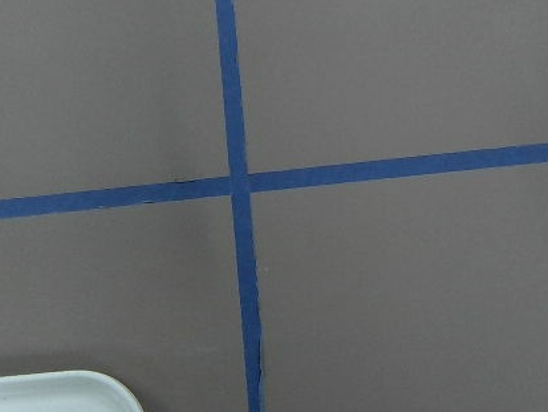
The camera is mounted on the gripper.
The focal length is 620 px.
Query: Estimate how far from the lens the spot at pixel x=388, y=122 is. (in millimeters)
Result: 319 millimeters
Query: the camera and the spot at pixel x=324, y=110 more than 140 millimeters apart? Yes or no?
Result: yes
Query: How far away does the spot at pixel x=212, y=298 sit from the point where this was shot in millimeters?
Result: 316 millimeters
Query: What's the distance to the spot at pixel x=528, y=251 from the camera position in millimeters?
Result: 307 millimeters
